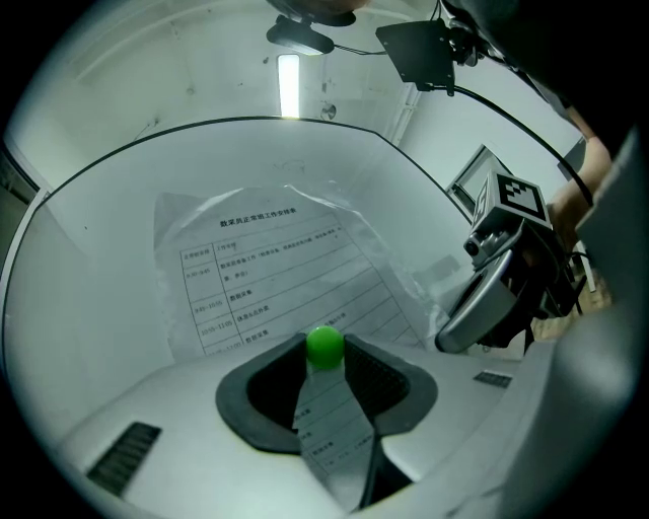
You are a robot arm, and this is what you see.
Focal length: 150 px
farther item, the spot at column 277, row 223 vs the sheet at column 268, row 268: the spot at column 277, row 223
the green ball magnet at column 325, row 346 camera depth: 10 centimetres
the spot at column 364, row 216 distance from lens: 18 centimetres
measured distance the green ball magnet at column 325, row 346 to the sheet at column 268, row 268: 7 centimetres
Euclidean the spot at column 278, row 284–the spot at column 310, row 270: 3 centimetres
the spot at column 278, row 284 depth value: 11 centimetres
